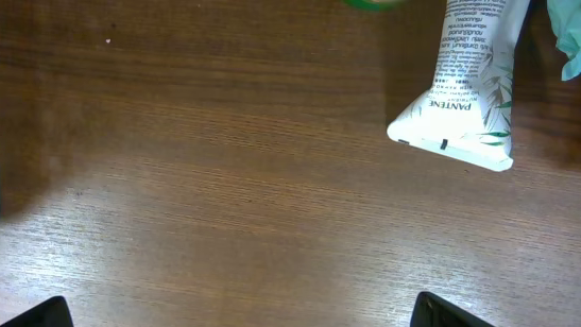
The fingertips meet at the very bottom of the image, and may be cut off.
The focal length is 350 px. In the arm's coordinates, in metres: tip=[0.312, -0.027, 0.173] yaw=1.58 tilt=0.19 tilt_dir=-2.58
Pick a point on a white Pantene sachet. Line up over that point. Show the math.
White Pantene sachet: pixel (454, 122)
Spot straight below the gripper: (266, 167)
Offset right in the image ≈ 0.112 m
Offset up in the image ≈ 0.041 m
Image right, in the arm's axes = (cos(yaw), sin(yaw)) = (cos(1.58), sin(1.58)) = (-0.009, 1.000)
Image up, in the arm's axes = (-sin(yaw), cos(yaw)) = (-1.000, -0.009)
Move = offset right × image right + offset up × image up = 0.112 × (-0.009, 1.000) + 0.041 × (-1.000, -0.009) = (-0.042, 0.112) m
Goal = tip + move = (0.312, -0.027) + (-0.042, 0.112) = (0.270, 0.085) m
Length of the move = √((-0.042)² + 0.112²) = 0.120 m
Lined up before moving (within 0.02 m)? 0.120 ≥ 0.02, so no
